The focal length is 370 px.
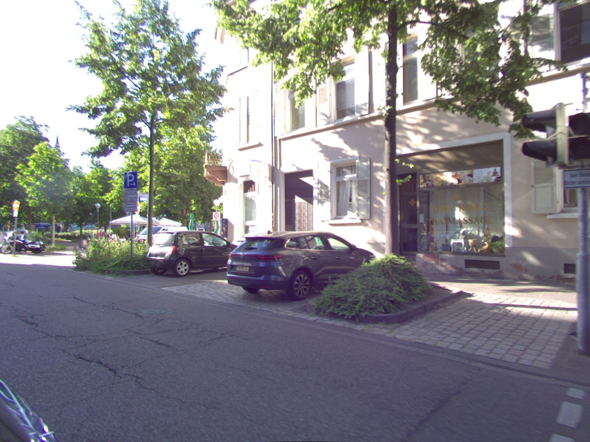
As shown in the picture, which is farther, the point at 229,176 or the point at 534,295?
the point at 229,176

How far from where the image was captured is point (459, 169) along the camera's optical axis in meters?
11.5

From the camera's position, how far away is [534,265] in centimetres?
995

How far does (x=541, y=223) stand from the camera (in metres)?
9.90

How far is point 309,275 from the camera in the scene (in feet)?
27.0

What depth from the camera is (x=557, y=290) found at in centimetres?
902

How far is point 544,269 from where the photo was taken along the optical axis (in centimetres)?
980

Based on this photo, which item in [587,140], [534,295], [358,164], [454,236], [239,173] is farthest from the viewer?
[239,173]

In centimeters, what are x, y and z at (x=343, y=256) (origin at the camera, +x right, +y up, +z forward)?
(120, -86, 904)

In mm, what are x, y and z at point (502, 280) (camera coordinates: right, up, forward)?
(6018, -1675, 10478)

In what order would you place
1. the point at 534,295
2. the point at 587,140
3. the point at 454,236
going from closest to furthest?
the point at 534,295, the point at 587,140, the point at 454,236

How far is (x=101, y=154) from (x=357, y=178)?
34.6ft

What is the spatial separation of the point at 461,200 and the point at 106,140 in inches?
536

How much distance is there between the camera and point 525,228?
10147 mm

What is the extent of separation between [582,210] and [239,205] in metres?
14.0

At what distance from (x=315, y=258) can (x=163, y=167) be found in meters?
10.9

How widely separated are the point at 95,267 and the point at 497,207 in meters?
14.3

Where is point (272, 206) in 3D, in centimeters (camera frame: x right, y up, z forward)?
(-105, 66, 1714)

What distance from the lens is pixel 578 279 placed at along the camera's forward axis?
30.5 ft

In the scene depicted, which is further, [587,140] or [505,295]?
[587,140]

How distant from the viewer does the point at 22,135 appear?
31.7 meters

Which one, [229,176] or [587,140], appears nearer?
[587,140]

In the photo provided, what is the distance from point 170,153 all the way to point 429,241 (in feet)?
96.7
